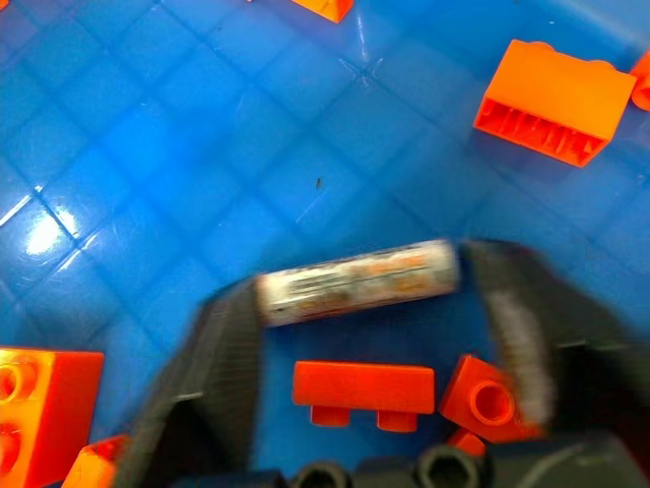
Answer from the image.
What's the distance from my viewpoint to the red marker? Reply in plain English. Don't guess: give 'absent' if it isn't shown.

absent

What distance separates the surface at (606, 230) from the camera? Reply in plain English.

Estimated at 110 millimetres.

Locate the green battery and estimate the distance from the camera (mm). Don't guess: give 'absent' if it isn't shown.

absent

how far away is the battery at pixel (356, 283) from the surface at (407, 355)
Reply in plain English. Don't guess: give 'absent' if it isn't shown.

About 25 millimetres.

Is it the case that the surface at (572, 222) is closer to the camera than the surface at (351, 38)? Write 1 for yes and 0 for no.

1

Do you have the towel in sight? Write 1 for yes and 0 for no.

0

